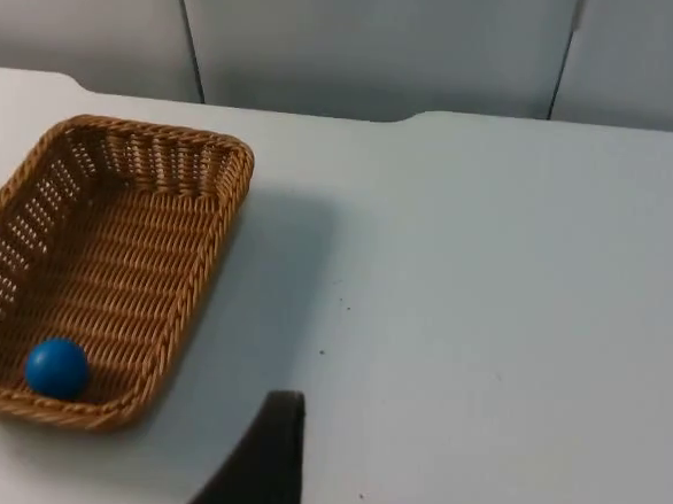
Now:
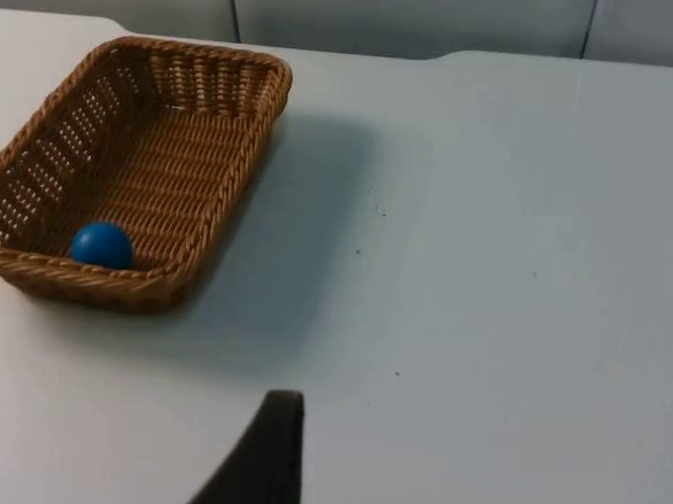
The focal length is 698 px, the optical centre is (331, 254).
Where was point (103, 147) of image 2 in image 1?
[59, 235]
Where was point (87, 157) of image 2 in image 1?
[42, 249]
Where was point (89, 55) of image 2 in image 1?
[42, 139]
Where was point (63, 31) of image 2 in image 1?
[18, 93]
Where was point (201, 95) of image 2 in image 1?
[161, 175]
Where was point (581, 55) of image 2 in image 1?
[549, 115]
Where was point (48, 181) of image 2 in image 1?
[2, 283]
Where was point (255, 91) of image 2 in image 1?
[216, 172]
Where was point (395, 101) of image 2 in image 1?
[361, 172]
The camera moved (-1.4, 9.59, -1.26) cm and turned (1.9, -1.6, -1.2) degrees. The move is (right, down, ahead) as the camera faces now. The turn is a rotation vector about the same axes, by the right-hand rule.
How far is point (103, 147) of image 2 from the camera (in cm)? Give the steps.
Same point in image 1: (59, 235)
Lens distortion: small
Without the rotation = (59, 235) rotated by (-1.9, 1.6, 1.2) degrees = (82, 253)
Shift in y = 253 − 147 = 106 px
Pixels from centre = 253 − 254 = -1 px
Depth = (focal length × move down − pixels from centre × move ahead) / shift = (698 × 9.59 − (-1) × (-1.26)) / 106 = (6693.82 − 1.26) / 106 = 6692.56 / 106 = 63.1 cm
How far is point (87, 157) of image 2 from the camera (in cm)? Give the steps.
Same point in image 1: (42, 249)
Lens distortion: small
Without the rotation = (42, 249) rotated by (-1.9, 1.6, 1.2) degrees = (64, 266)
Shift in y = 266 − 157 = 109 px
Pixels from centre = 266 − 254 = 12 px
Depth = (focal length × move down − pixels from centre × move ahead) / shift = (698 × 9.59 − 12 × (-1.26)) / 109 = (6693.82 − (-15.12)) / 109 = 6708.94 / 109 = 61.5 cm
